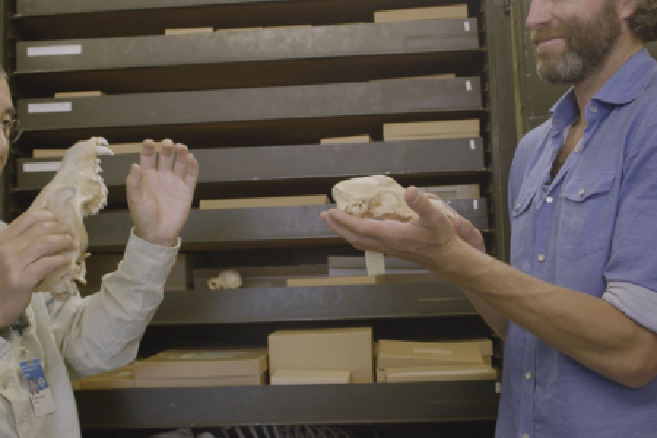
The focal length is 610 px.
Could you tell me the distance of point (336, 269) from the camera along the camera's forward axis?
232 cm

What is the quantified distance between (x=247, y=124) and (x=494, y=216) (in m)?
0.99

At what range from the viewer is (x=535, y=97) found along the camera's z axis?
2.13 metres

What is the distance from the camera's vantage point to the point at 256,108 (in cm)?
224

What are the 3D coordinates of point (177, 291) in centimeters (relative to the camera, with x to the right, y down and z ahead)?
(-55, 26, 219)

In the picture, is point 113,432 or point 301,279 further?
point 113,432

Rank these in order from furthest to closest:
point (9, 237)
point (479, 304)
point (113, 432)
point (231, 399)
point (113, 432), point (231, 399), point (479, 304), point (9, 237)

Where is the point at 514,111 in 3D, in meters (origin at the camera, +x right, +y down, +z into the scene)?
(0.68, -0.39, 2.20)

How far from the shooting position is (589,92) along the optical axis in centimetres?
150

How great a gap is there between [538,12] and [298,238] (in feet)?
3.70

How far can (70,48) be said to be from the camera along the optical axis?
2.30m

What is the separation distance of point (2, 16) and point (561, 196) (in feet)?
6.97

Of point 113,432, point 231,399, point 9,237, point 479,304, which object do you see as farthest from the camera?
point 113,432

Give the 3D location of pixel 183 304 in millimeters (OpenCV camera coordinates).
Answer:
(-525, 308, 2185)

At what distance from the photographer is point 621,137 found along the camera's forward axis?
1.34 metres

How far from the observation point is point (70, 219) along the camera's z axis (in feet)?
4.67

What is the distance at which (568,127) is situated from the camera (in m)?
1.62

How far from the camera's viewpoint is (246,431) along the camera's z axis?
9.01 feet

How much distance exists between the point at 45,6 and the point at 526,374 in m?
2.16

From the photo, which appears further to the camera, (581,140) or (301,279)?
(301,279)

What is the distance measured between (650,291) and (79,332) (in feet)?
4.96

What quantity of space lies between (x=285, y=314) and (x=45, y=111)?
1.19 metres

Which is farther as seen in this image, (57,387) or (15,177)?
(15,177)
